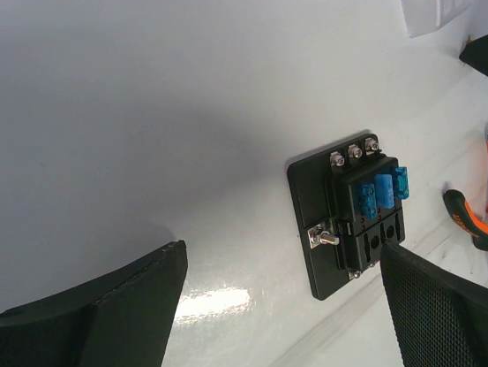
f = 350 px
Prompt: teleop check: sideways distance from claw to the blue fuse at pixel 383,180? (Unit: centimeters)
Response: 6.2 cm to the right

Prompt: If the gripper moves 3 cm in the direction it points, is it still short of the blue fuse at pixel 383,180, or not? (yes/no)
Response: yes

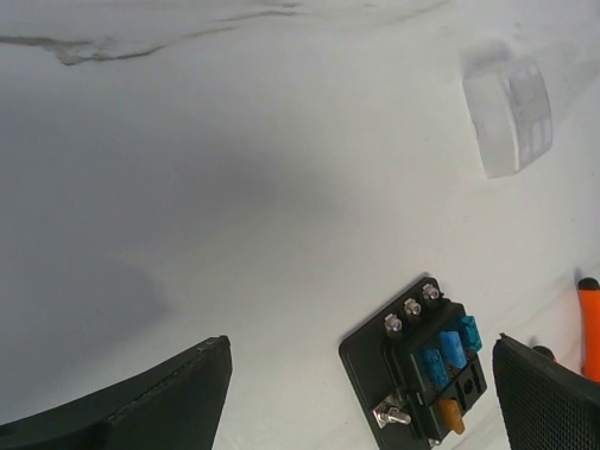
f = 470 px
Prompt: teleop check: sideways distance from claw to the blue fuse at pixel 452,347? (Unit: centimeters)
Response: 5.0 cm to the right

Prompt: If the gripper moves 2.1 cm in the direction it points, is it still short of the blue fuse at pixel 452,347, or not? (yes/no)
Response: yes

